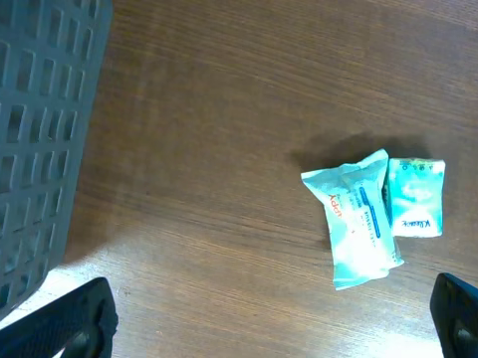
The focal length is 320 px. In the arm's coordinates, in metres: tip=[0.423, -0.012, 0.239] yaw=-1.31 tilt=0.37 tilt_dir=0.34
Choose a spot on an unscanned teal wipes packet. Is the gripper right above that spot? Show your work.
Unscanned teal wipes packet: pixel (346, 187)
Where the gripper would land: (282, 191)
Error right in the picture ≈ 0.061 m
Error up in the picture ≈ 0.008 m
Picture right, in the arm's axes = (cos(yaw), sin(yaw)) = (cos(-1.31), sin(-1.31)) = (0.258, -0.966)
Picture up, in the arm's axes = (-sin(yaw), cos(yaw)) = (0.966, 0.258)
Move = error right * picture right + error up * picture up = 0.061 * (0.258, -0.966) + 0.008 * (0.966, 0.258) = (0.023, -0.057) m
New position = tip + move = (0.423, -0.012) + (0.023, -0.057) = (0.446, -0.069) m
Length of the move = sqrt(0.023^2 + (-0.057)^2) = 0.061 m
Lined up (within 0.02 m)? 0.061 >= 0.02, so no
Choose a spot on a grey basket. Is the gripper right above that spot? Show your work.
Grey basket: pixel (29, 41)
Where the gripper would land: (282, 191)
Error right in the picture ≈ -0.173 m
Error up in the picture ≈ 0.116 m
Picture right, in the arm's axes = (cos(yaw), sin(yaw)) = (cos(-1.31), sin(-1.31)) = (0.258, -0.966)
Picture up, in the arm's axes = (-sin(yaw), cos(yaw)) = (0.966, 0.258)
Move = error right * picture right + error up * picture up = -0.173 * (0.258, -0.966) + 0.116 * (0.966, 0.258) = (0.067, 0.197) m
New position = tip + move = (0.423, -0.012) + (0.067, 0.197) = (0.490, 0.185) m
Length of the move = sqrt(0.067^2 + 0.197^2) = 0.208 m
Lined up (within 0.02 m)? 0.208 >= 0.02, so no
